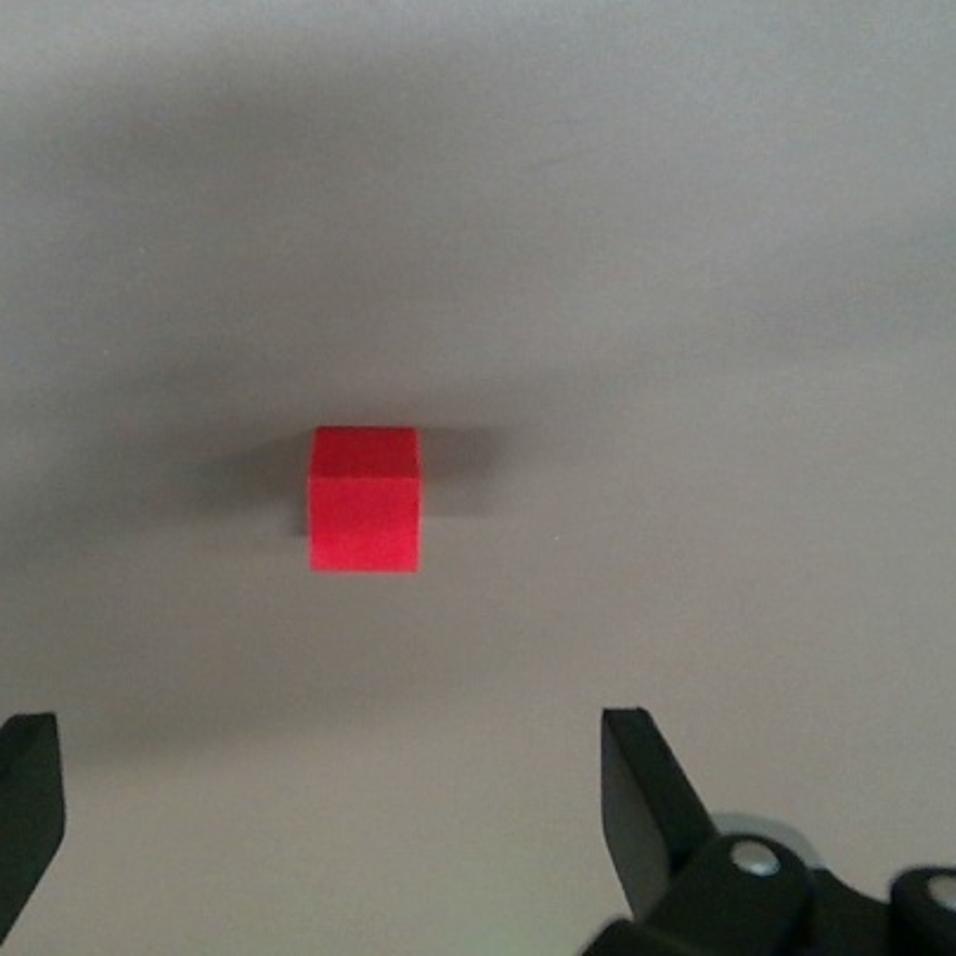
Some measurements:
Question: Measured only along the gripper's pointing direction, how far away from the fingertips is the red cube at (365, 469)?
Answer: 0.127 m more.

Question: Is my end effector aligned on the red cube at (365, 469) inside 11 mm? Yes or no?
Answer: no

